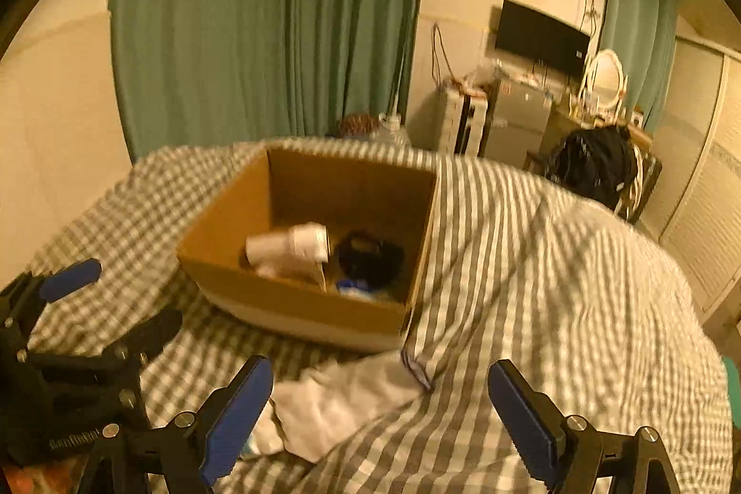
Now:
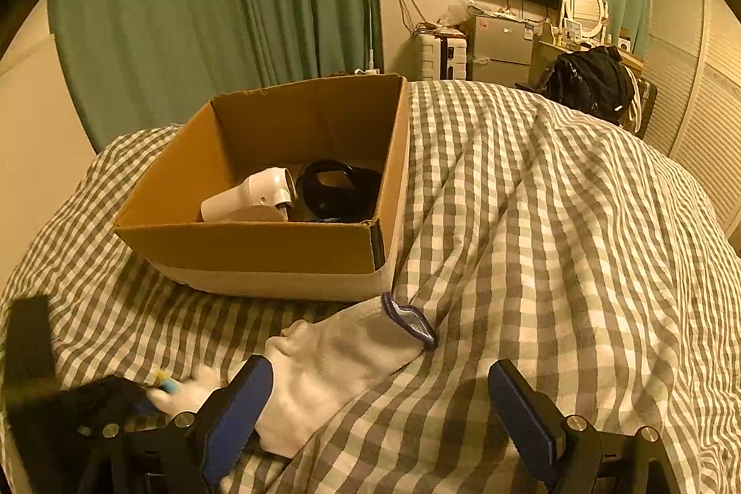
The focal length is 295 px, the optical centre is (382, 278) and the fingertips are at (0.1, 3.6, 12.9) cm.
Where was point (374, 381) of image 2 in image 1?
[386, 412]
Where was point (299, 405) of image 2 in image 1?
[325, 422]
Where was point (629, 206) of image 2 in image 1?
[599, 300]
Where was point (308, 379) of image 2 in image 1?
[337, 404]
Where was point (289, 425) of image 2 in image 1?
[315, 436]
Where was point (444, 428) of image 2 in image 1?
[439, 447]
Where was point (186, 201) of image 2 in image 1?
[234, 236]
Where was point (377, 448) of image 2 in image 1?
[391, 458]
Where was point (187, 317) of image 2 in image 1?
[224, 339]
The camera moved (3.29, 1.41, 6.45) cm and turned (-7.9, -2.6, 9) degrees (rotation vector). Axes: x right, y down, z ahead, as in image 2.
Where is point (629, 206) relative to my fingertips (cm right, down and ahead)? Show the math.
Same point in image 1: (599, 300)
Lens distortion: too large to triangulate
Depth by eye: about 19.6 cm
Right of the camera: about 22.9 cm
Down from the camera: about -6.7 cm
Offset = (right, down, depth) - fingertips = (22.9, -6.7, 19.6) - (0.1, 3.6, 12.9) = (22.8, -10.3, 6.7) cm
Would closing now pinch that exact spot? no
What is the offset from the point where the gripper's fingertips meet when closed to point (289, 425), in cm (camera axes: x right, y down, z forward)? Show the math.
Same point in image 1: (315, 436)
Lens distortion: too large to triangulate
Depth by eye: about 14.6 cm
Right of the camera: about -5.3 cm
Down from the camera: about 8.3 cm
Offset = (right, down, depth) - fingertips = (-5.3, 8.3, 14.6) - (0.1, 3.6, 12.9) = (-5.4, 4.7, 1.7) cm
Would closing now pinch that exact spot? no
